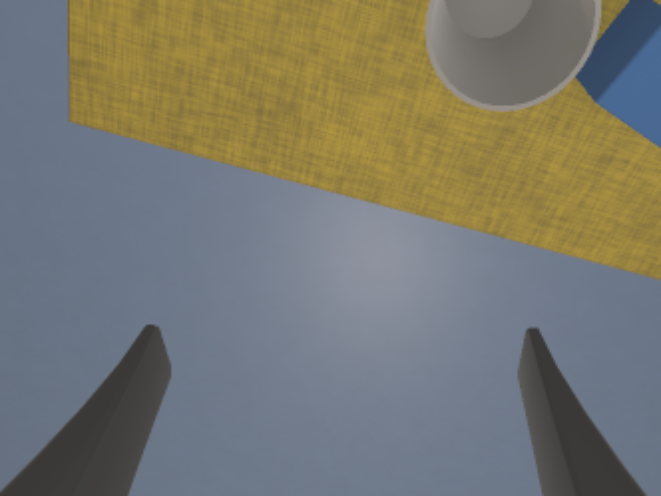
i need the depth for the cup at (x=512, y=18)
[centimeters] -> 38.5 centimeters
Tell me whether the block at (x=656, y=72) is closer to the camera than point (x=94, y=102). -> Yes
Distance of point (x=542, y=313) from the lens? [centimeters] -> 139.9 centimeters
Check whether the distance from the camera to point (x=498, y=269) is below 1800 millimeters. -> Yes
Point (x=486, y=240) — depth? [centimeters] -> 130.1 centimeters
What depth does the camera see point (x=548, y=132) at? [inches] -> 16.8 inches
